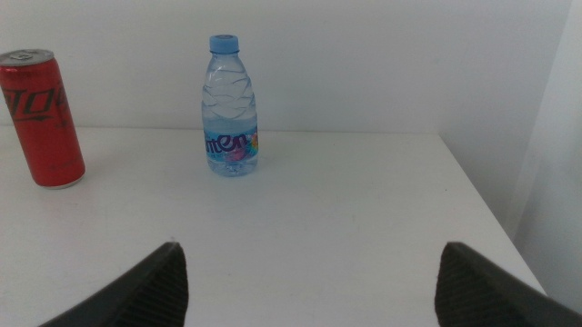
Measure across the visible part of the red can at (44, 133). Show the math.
Actual size ~ 15.7 cm
Edges: (22, 50), (58, 187)
Apparent size = sqrt((58 - 22)**2 + (187 - 50)**2) = 142 px
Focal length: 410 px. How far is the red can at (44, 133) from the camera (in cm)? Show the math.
Depth = focal length * actual size / apparent size = 410 * 15.7 / 142 = 45.3 cm
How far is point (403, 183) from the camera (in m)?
0.516
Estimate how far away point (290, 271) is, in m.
0.370
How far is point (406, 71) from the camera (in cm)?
60.6
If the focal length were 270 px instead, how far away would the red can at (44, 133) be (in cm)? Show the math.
Depth = focal length * actual size / apparent size = 270 * 15.7 / 142 = 29.9 cm
